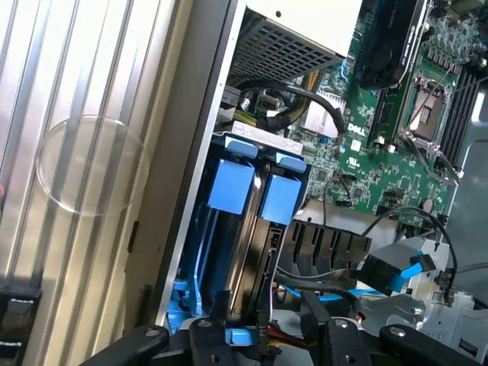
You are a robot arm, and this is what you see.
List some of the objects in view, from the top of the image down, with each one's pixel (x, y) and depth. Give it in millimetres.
- black plastic part: [457, 123], 413 mm
- black cable: [271, 124], 237 mm
- clear round plastic dish: [92, 165], 281 mm
- green motherboard: [383, 171], 380 mm
- black plastic part: [309, 248], 260 mm
- black plastic part: [427, 263], 262 mm
- black cable: [483, 265], 336 mm
- black cable: [339, 274], 226 mm
- black plastic part: [377, 274], 142 mm
- blue cable: [356, 292], 233 mm
- black cable: [356, 306], 174 mm
- black plastic part: [141, 344], 90 mm
- black plastic part: [412, 346], 87 mm
- black plastic part: [209, 347], 88 mm

